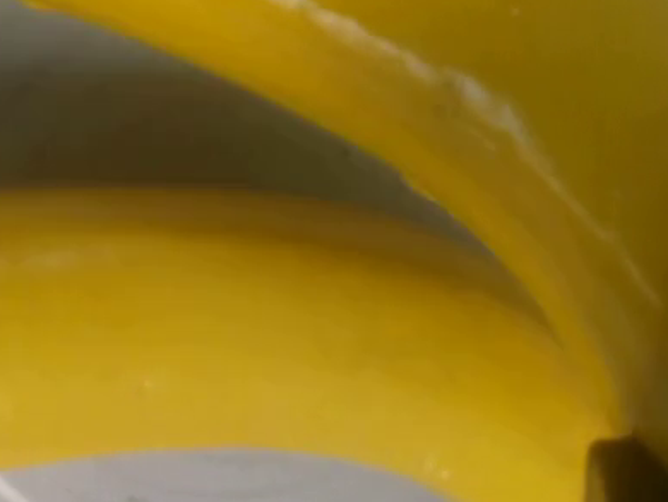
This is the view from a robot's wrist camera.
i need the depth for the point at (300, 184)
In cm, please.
Around 17.6 cm
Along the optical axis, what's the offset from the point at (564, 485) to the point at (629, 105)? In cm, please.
Around -4.6 cm
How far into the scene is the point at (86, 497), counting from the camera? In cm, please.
Around 18.6 cm
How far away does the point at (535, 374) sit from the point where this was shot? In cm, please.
Around 14.7 cm
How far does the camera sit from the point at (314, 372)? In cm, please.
Around 14.4 cm
